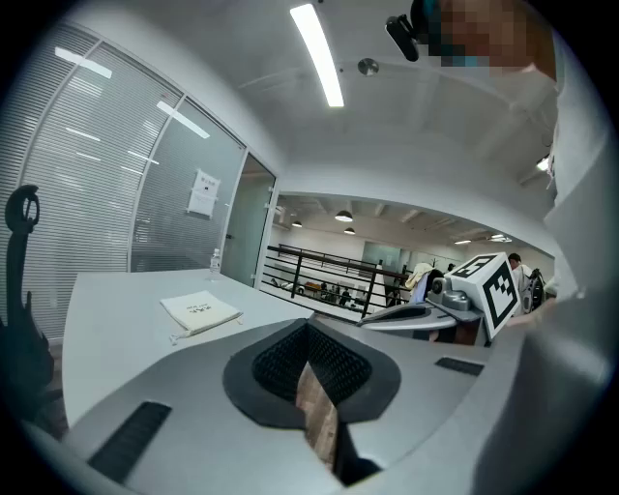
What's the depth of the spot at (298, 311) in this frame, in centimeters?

Its depth is about 77.2 centimeters.

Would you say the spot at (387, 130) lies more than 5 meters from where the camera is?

nope

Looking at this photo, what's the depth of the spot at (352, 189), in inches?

The spot at (352, 189) sits about 91.9 inches away.

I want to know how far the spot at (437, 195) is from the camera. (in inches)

72.5 inches or so.

